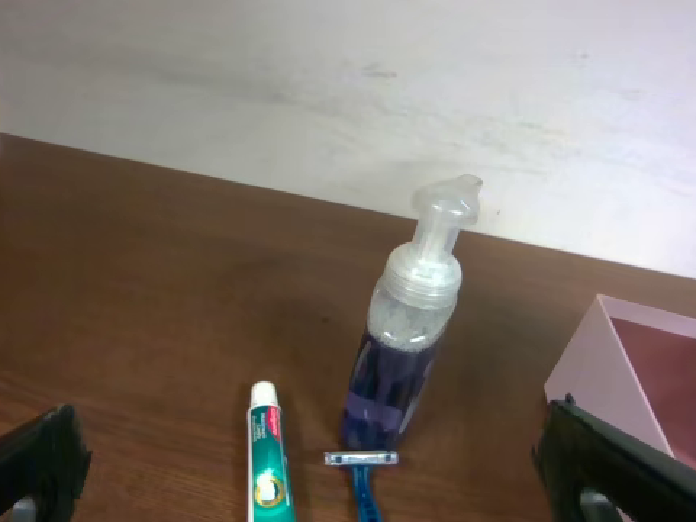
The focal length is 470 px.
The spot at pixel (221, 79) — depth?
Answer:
About 57.2 centimetres from the camera.
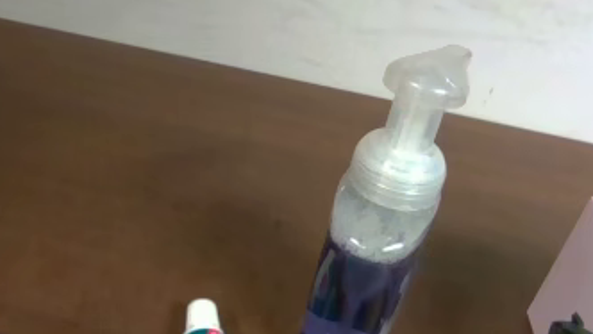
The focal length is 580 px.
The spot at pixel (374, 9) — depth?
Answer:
About 58.8 centimetres from the camera.
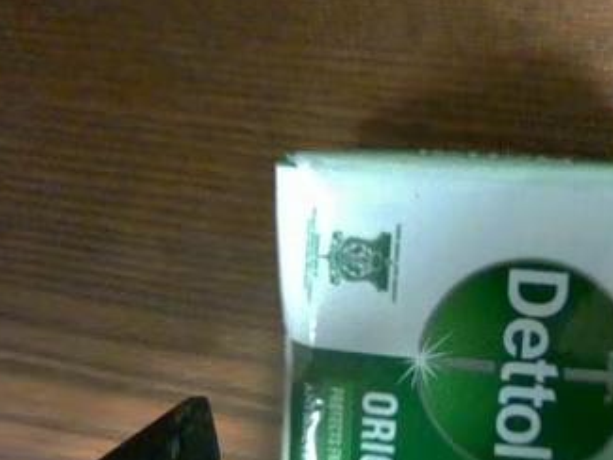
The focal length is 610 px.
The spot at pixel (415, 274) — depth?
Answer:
About 7.7 centimetres from the camera.
